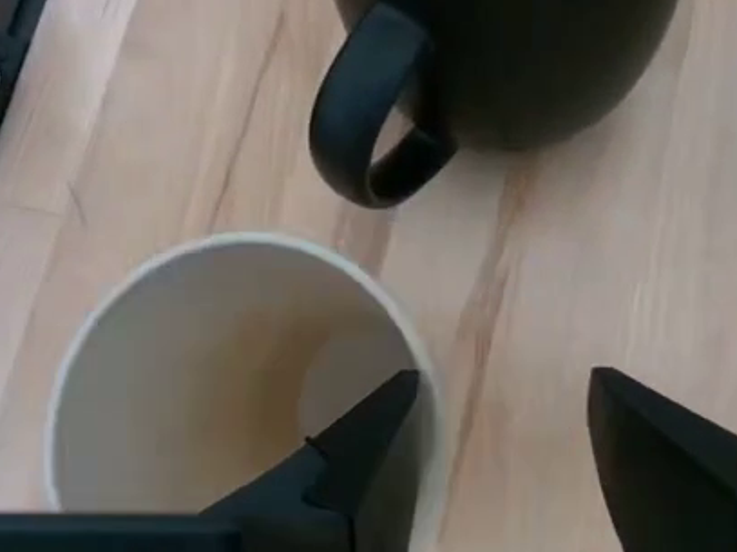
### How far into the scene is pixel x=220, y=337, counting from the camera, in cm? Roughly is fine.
approx. 15 centimeters

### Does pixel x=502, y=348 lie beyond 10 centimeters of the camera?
yes

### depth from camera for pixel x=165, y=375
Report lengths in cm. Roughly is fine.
approx. 14 centimeters

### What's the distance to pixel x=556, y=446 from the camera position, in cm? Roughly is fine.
approx. 20 centimeters

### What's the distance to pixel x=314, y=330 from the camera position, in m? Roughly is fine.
approx. 0.19 meters

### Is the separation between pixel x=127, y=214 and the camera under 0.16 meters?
no

